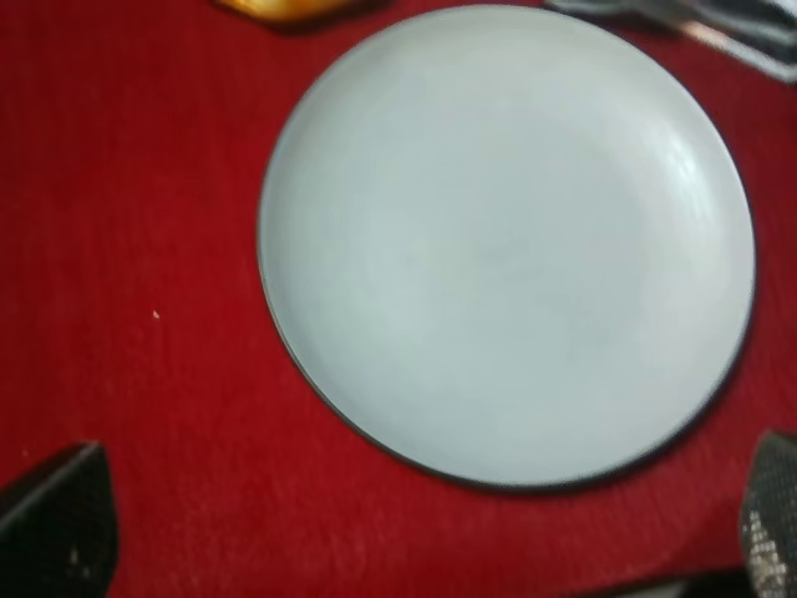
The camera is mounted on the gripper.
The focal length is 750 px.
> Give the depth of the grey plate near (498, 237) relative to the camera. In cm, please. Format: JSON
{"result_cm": 35.1}
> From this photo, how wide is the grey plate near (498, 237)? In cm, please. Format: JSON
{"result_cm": 22.3}
